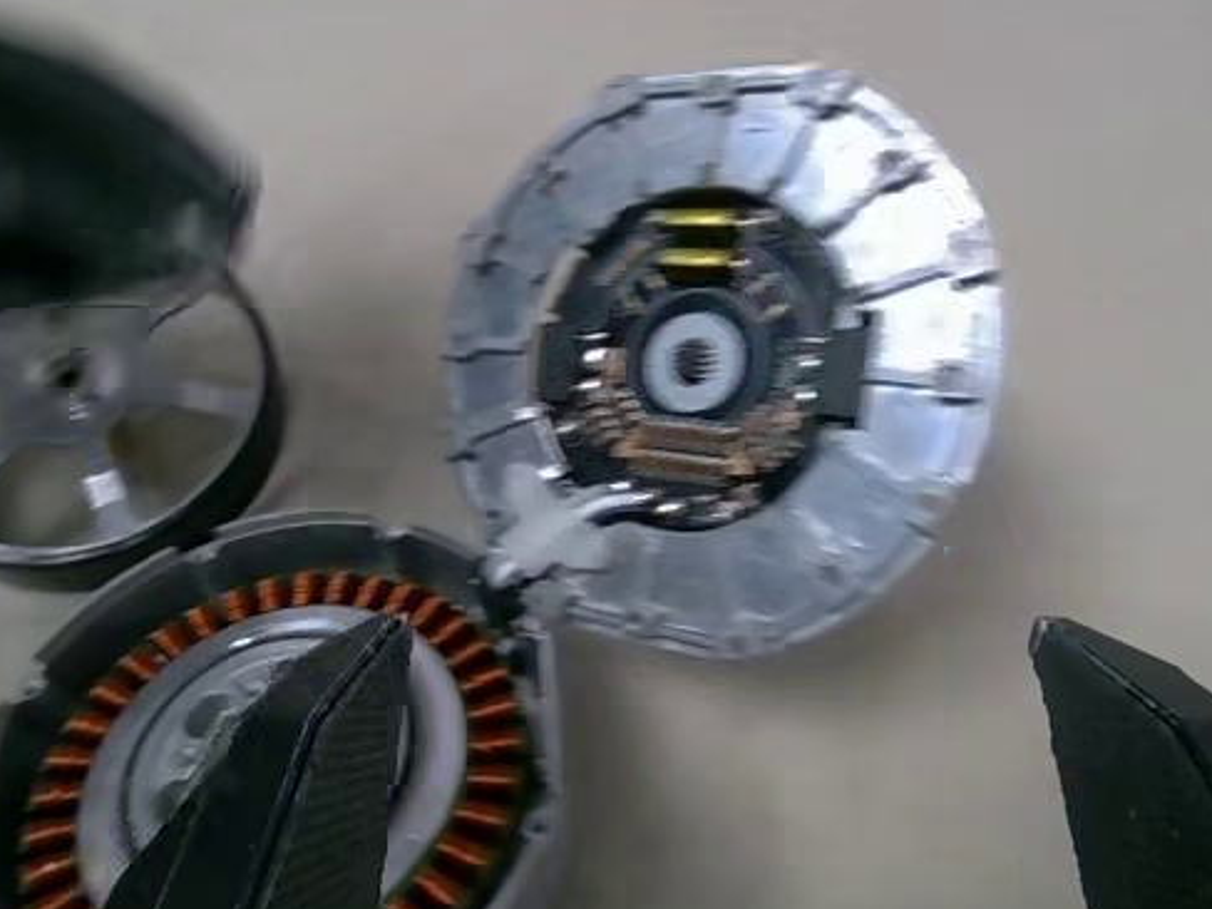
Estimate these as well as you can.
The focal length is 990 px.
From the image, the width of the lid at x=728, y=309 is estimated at 77 millimetres.
